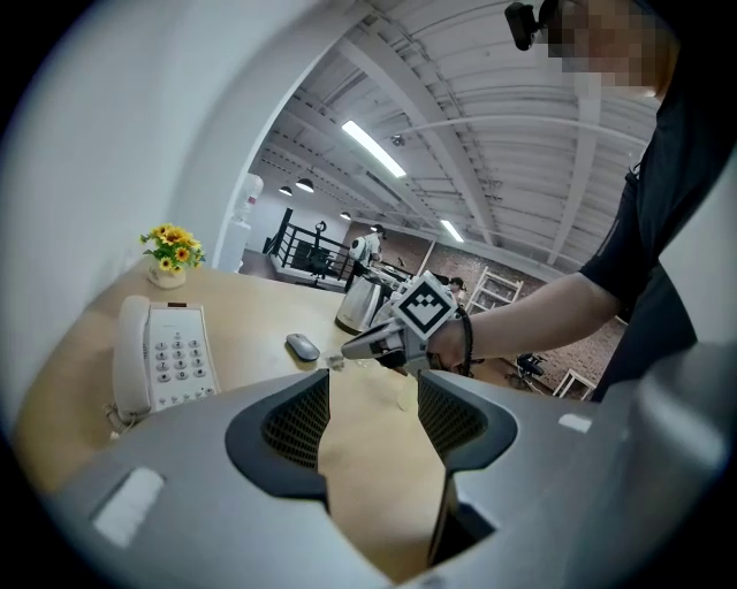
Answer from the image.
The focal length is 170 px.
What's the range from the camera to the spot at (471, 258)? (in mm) 4368 mm
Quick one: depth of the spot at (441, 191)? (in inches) 134.4 in
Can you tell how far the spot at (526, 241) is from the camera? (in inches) 124.3 in
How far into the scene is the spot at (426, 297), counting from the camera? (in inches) 8.6 in
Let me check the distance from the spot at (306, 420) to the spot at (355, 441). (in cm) 27.1 cm
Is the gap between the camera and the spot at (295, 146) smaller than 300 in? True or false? true
